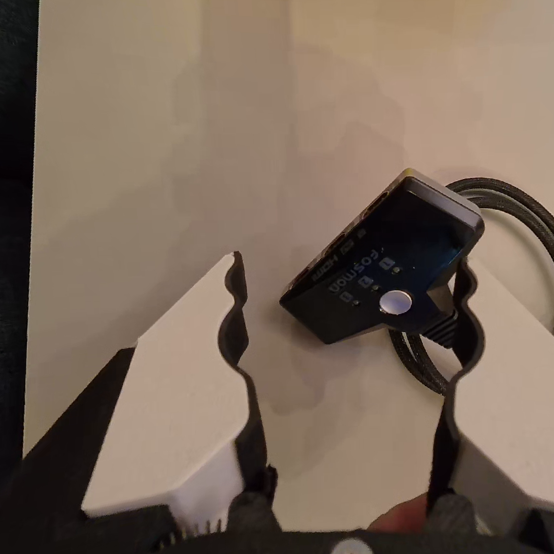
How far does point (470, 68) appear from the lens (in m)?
0.249

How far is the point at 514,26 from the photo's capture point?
0.258 meters

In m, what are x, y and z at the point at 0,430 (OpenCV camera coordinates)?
(-0.139, 0.082, 0.232)

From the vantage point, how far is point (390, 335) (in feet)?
0.687

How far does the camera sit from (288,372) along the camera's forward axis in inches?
8.08

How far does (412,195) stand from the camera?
140mm

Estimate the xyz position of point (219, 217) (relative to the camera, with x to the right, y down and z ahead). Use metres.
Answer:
(-0.026, -0.030, 0.217)

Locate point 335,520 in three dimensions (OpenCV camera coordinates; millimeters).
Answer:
(32, 126, 194)

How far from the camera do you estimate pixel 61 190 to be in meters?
0.213

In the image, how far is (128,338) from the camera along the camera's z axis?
20.3 centimetres

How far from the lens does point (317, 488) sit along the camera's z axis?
19.6cm

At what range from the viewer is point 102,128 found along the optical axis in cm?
22.0
